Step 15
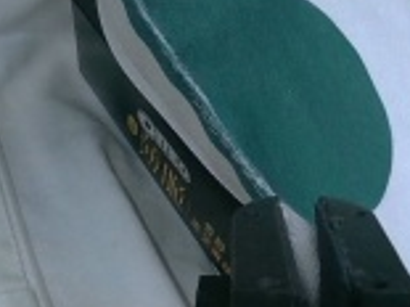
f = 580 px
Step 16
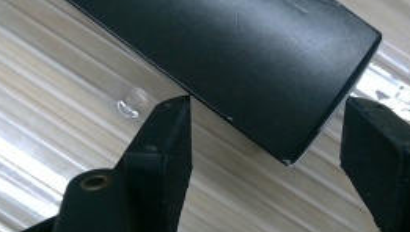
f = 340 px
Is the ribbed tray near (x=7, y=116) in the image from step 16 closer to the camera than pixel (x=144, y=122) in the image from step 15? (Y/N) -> Y
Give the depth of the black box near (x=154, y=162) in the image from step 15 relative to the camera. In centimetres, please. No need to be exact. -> 27
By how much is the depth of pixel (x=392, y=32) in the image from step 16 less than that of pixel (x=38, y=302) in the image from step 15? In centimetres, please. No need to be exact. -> 7
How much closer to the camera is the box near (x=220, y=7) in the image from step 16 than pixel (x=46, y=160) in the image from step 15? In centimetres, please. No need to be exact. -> 15
